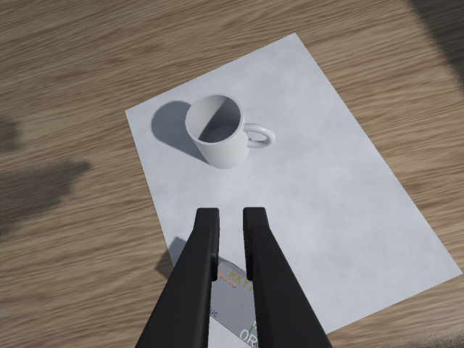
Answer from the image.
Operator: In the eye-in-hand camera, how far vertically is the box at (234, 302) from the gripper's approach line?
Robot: In end-effector coordinates, the vertical delta from the gripper's pointing axis to the box is 15.1 cm down.
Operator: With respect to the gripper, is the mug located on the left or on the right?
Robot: The side of the gripper that the mug is on is the left.
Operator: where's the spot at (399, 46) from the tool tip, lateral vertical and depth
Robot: The fingertips will meet the spot at (399, 46) after a gripper-frame move of 25.2 cm right, 7.1 cm up and 34.6 cm forward.
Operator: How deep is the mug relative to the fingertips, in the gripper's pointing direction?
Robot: The approach-axis offset between the TCP and the mug is 29.6 cm.
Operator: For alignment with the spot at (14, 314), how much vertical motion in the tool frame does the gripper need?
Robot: Seen from the wrist camera, the spot at (14, 314) sits off the gripper axis vertically, at 25.7 cm down.
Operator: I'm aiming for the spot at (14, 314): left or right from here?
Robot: The spot at (14, 314) is positioned to the gripper's left.
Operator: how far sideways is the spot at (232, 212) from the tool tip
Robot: In the left-right direction, the spot at (232, 212) is displaced from the claw by 0.3 cm right.
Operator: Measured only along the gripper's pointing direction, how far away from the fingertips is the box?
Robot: For the fingertips to be even with the box, the arm must advance 8.8 cm.
